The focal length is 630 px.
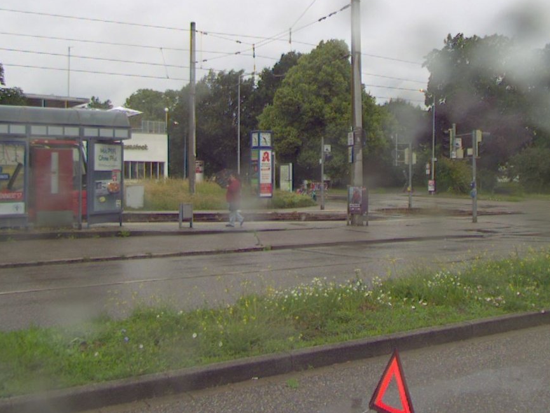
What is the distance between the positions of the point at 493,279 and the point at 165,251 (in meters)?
8.28

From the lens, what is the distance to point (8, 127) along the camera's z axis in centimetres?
1513

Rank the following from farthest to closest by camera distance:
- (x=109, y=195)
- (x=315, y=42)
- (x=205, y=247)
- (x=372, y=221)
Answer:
(x=315, y=42) > (x=372, y=221) > (x=109, y=195) > (x=205, y=247)

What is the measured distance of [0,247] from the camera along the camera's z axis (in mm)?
13185

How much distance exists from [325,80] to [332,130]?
6.17 m

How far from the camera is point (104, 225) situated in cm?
1624

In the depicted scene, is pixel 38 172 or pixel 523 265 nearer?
pixel 523 265

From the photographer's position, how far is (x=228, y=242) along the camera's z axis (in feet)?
48.6

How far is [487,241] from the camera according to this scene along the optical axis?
8.05m

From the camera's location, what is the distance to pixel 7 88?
4508 centimetres

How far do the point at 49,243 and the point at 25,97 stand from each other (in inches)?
1642

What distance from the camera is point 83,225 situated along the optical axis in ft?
53.2

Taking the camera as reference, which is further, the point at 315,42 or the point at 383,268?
the point at 315,42

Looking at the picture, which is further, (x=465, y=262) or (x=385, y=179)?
(x=385, y=179)

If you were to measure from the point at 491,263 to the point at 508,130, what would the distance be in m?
54.4

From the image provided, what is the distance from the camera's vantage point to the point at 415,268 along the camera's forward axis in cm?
787

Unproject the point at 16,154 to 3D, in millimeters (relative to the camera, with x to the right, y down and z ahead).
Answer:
(-6347, -1240, 15255)

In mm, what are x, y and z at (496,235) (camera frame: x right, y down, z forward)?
(2787, 343, 7924)

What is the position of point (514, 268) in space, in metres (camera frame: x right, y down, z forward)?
(2.95, 0.73, 7.82)

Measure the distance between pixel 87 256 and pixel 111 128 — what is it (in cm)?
468

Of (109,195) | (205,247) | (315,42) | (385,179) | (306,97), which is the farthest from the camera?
(385,179)

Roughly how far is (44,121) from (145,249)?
4601mm

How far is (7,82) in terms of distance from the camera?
45.5 meters
